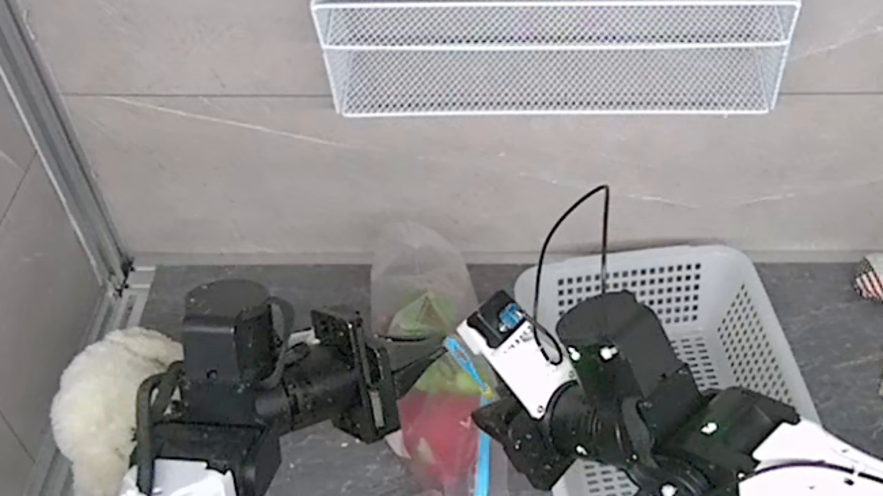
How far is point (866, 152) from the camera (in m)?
1.14
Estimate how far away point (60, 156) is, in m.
1.11
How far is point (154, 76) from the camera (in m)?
1.07
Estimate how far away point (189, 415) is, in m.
0.68
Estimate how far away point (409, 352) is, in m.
0.77
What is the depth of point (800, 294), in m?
1.20
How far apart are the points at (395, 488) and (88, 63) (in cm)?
56.1
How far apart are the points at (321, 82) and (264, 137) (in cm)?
22.9
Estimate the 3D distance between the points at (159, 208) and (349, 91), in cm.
37.9
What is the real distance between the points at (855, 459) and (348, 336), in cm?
37.2
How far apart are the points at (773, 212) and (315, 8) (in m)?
0.61
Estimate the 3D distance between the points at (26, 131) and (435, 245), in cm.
46.9
